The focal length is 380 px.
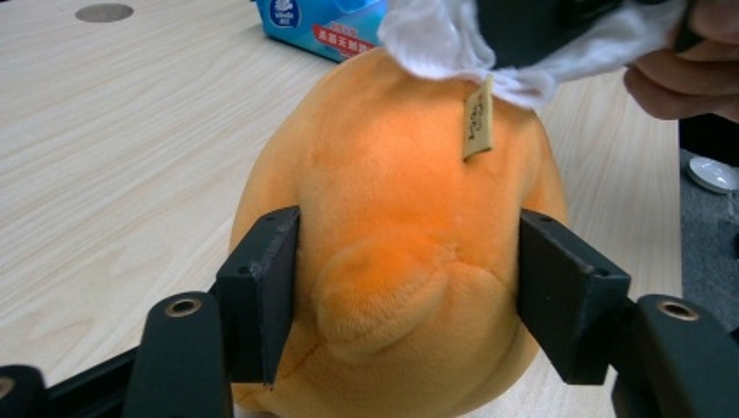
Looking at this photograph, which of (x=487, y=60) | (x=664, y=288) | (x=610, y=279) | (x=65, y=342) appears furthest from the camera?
(x=664, y=288)

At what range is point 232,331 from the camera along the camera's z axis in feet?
0.22

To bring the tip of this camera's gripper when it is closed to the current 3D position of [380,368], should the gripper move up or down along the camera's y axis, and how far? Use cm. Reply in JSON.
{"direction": "down", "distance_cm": 2.6}

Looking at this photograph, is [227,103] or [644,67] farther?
[227,103]

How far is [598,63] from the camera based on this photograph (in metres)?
0.10

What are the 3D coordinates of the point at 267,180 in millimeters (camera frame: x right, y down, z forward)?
(-27, -8, 101)

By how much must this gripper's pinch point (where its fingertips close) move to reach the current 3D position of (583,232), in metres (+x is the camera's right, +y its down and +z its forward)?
(0.116, 0.006, 0.108)

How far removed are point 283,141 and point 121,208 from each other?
0.15 m

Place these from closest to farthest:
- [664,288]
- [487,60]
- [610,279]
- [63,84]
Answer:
[610,279] < [487,60] < [664,288] < [63,84]

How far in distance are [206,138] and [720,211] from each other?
1.54 meters

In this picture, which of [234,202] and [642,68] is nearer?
[642,68]

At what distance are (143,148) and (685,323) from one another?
0.27 metres

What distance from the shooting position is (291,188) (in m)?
0.10

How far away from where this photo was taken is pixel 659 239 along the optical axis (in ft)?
0.73

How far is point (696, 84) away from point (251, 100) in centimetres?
26.0

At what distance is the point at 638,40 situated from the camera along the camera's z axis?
101 mm

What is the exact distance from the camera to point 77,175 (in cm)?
22.0

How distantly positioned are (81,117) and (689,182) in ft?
5.38

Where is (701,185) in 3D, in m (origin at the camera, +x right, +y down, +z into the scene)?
(1.101, -0.079, 1.245)

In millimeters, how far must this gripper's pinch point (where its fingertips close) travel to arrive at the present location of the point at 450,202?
36

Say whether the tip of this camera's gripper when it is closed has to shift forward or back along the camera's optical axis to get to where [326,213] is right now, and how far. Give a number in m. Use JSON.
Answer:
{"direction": "back", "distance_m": 0.030}

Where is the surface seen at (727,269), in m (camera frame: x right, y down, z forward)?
(0.988, 0.165, 1.037)

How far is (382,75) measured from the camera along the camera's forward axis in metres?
0.09

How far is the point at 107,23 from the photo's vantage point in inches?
13.84

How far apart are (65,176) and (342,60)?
217 millimetres

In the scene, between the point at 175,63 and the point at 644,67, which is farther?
the point at 175,63

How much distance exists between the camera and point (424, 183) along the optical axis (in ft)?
0.26
